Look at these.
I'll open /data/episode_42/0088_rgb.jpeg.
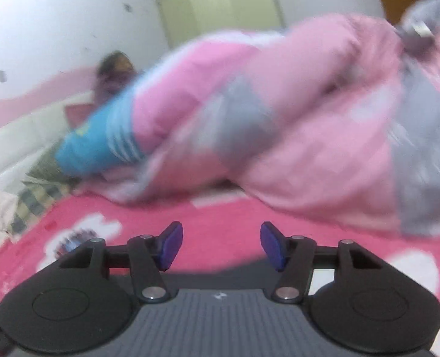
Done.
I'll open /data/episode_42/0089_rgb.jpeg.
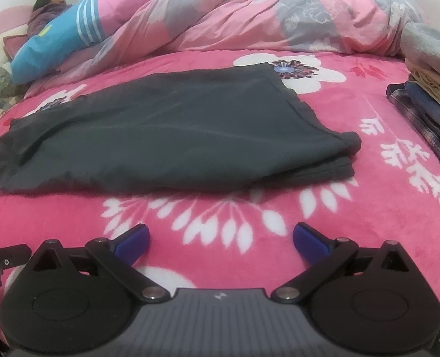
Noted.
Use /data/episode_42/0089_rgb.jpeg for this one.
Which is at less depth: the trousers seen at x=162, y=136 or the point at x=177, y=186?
point at x=177, y=186

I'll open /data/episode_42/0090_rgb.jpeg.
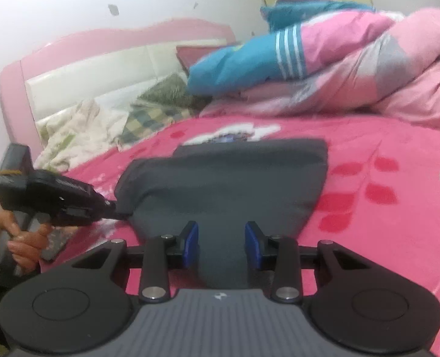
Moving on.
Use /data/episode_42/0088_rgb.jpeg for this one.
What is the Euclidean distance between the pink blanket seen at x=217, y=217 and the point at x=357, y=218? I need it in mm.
168

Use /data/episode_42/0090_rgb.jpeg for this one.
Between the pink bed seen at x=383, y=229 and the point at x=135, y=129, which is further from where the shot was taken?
point at x=135, y=129

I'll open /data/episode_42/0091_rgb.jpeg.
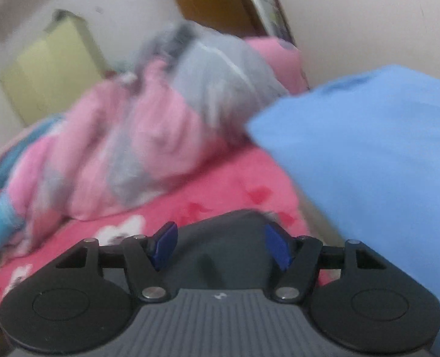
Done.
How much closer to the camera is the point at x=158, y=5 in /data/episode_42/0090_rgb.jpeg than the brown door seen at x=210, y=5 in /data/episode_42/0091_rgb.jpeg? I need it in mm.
717

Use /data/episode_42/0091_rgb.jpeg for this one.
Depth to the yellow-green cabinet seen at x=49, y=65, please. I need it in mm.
1500

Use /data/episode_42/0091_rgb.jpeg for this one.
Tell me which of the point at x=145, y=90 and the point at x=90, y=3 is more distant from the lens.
point at x=90, y=3

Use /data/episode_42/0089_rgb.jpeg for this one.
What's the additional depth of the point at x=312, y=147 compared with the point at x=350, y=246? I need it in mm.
85

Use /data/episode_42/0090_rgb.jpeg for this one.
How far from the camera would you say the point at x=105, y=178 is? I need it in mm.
494

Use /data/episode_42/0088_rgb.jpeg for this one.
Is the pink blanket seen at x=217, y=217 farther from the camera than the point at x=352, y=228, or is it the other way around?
pink blanket seen at x=217, y=217

